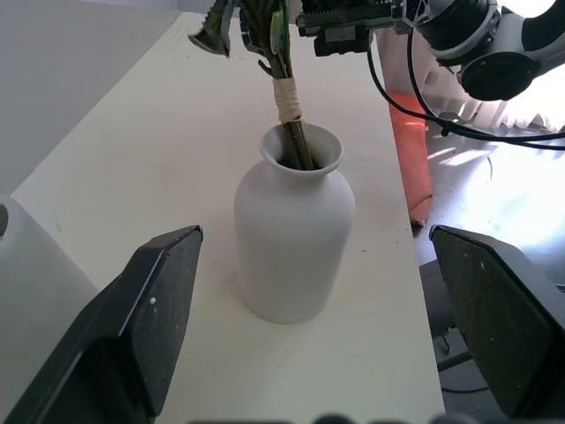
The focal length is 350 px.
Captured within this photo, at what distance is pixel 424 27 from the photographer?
0.317 metres

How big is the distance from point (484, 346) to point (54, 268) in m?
0.174

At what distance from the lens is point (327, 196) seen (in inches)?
7.51

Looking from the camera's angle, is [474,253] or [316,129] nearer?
[474,253]

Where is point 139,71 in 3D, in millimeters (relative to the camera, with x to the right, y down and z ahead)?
(-219, -218, 527)

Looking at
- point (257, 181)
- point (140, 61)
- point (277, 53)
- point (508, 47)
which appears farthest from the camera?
point (140, 61)

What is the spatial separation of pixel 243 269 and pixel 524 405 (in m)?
0.188

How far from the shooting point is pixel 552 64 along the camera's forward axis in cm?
31.4

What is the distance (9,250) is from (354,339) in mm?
216

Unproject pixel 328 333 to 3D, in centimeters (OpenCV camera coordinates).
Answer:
(3.5, 9.0, 25.8)

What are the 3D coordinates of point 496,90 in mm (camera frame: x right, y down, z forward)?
(215, -123, 343)

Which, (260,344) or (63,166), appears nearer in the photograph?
(260,344)

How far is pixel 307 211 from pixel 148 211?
0.658 ft

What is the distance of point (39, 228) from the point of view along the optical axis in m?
0.157

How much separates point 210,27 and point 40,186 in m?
0.289

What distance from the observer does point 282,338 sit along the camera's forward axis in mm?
253

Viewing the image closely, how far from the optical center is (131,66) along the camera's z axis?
538 mm

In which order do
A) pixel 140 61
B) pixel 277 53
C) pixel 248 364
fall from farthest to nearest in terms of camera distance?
pixel 140 61
pixel 248 364
pixel 277 53

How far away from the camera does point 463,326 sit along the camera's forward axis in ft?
0.280

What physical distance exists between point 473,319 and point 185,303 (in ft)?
0.232

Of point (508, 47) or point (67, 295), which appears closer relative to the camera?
point (67, 295)

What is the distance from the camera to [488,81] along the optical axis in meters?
0.337

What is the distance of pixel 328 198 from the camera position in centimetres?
19.1
